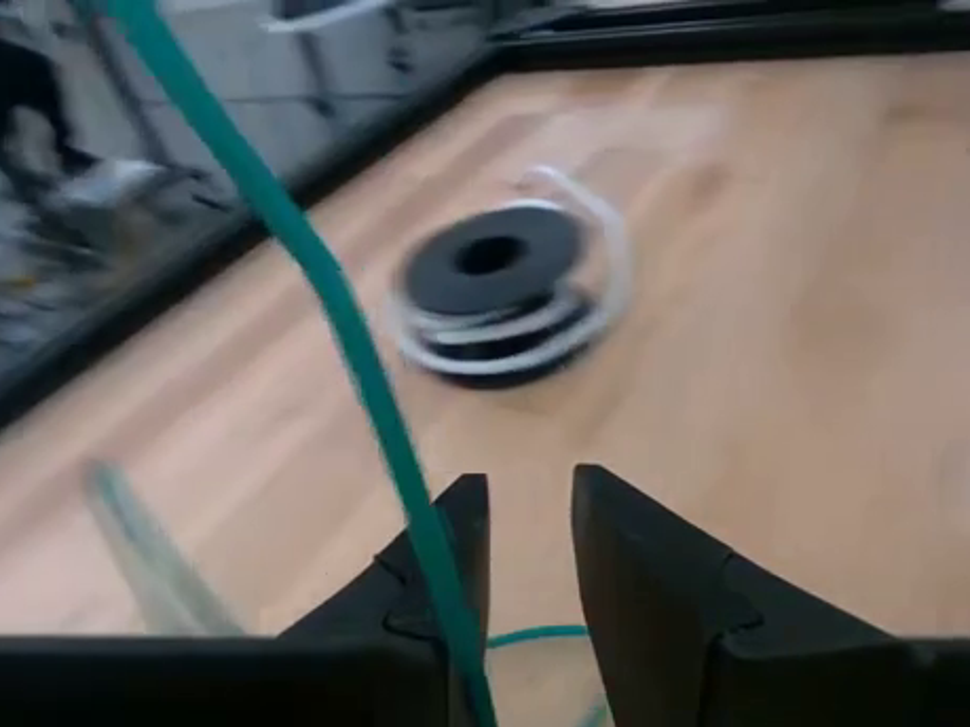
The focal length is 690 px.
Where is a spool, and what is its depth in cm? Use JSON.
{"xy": [497, 320], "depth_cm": 22.8}
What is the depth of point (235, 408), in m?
0.266
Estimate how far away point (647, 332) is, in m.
0.242
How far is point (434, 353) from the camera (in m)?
0.250
